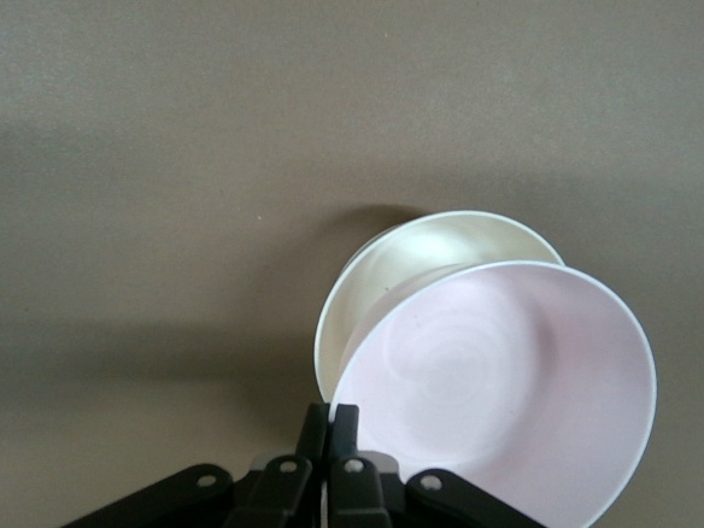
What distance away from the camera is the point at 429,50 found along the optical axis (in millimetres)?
204

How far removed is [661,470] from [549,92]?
239 mm

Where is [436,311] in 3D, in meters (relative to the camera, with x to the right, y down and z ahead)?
(0.034, 0.019, 0.184)

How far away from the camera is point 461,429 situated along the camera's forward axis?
0.190m

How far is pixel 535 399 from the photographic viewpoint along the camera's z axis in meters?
0.185

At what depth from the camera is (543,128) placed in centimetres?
21.9

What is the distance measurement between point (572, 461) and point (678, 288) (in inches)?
5.60

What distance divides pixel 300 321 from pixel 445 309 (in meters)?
0.074

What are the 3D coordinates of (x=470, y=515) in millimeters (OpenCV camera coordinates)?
(26, 54, 98)

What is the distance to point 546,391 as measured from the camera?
18.3 centimetres

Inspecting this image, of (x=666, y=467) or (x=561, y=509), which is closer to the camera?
(x=561, y=509)

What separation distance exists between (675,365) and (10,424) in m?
0.348

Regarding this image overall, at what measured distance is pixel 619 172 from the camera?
0.756 feet

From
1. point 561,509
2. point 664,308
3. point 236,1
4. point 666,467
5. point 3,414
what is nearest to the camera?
point 561,509

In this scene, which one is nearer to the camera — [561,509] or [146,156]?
[561,509]

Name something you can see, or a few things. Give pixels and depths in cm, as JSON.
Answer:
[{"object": "pink bowl", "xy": [503, 389], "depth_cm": 18.9}, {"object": "white bowl", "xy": [441, 251], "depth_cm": 20.8}]

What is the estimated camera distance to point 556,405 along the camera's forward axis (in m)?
0.179

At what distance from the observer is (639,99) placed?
0.223m
